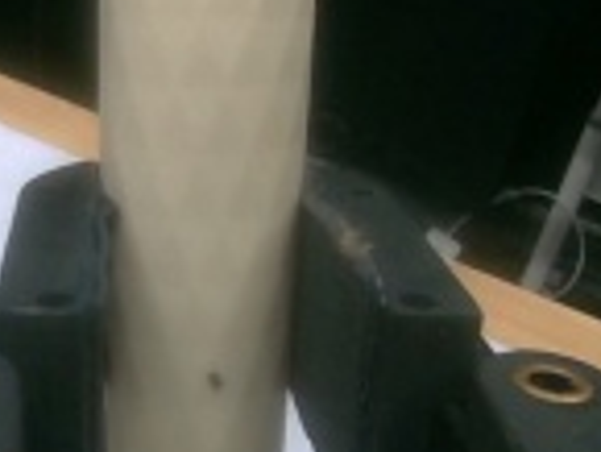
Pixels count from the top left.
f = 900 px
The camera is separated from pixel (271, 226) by 0.3 ft.
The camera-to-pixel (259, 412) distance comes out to 0.3 ft.
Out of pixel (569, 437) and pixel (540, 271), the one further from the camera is pixel (540, 271).
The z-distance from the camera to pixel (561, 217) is 5.7 ft.
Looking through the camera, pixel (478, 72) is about 6.0 ft away.
